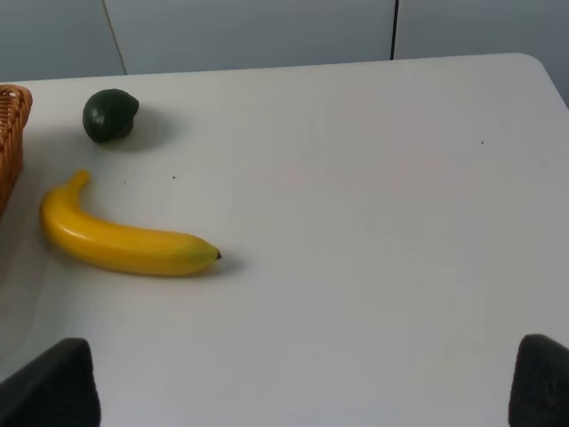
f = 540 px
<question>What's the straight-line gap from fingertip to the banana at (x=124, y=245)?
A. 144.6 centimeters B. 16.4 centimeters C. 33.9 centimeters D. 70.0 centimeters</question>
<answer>C. 33.9 centimeters</answer>
